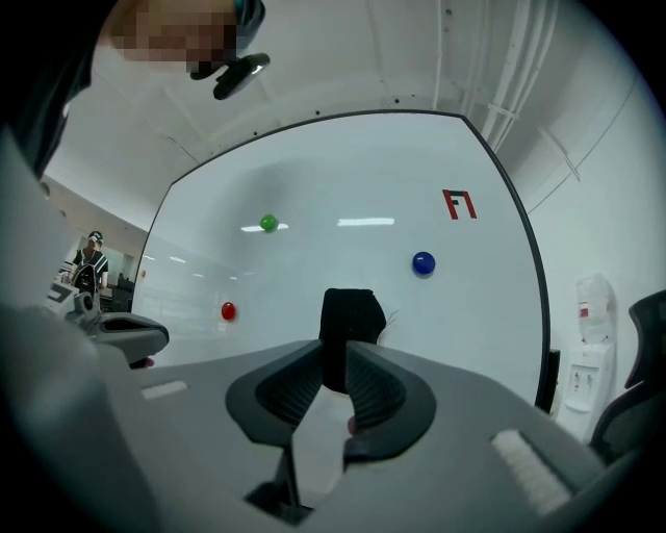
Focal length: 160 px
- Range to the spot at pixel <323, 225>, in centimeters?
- It's roughly 24.2 cm from the lens.
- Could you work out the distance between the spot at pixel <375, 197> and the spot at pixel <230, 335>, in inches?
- 13.0 in
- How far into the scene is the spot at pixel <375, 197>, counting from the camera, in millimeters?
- It's roughly 238 mm from the lens.
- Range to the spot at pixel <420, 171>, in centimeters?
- Around 23.7 cm.
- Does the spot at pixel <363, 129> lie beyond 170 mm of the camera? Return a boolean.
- true
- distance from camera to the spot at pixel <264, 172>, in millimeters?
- Somewhere near 318 mm.
